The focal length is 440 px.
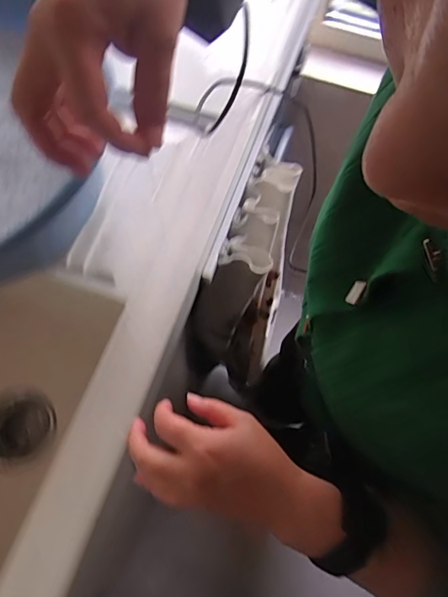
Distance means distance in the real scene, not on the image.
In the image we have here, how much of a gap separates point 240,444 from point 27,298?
0.468 m

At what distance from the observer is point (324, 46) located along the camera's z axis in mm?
1004

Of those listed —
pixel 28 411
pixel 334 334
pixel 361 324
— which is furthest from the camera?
pixel 28 411

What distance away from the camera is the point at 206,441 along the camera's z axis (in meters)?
0.332

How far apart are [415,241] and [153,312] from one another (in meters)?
0.294

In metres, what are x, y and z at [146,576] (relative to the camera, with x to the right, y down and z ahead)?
(-0.328, 1.177, 1.875)

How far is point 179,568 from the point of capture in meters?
1.986

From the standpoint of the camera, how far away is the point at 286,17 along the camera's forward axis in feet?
2.118

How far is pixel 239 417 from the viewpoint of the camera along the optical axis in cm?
35.9

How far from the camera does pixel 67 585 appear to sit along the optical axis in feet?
1.248

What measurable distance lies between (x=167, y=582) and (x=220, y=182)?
1963 mm

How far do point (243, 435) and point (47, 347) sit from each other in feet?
1.533

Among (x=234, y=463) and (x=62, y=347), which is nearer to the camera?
(x=234, y=463)

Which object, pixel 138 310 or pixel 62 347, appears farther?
pixel 62 347

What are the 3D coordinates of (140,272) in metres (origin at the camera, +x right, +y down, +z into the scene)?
(-0.093, -0.029, 0.498)

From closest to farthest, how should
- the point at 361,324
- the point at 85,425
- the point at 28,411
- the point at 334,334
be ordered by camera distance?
the point at 361,324, the point at 334,334, the point at 85,425, the point at 28,411

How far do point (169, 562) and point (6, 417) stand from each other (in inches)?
65.85

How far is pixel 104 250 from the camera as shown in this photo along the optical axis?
1.671ft

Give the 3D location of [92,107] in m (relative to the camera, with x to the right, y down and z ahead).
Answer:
(-0.065, -0.095, 0.219)

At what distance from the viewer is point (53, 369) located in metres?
0.713

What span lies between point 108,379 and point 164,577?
187.2 centimetres

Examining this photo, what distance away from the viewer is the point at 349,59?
1003mm

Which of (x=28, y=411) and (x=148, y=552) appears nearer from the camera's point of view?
(x=28, y=411)
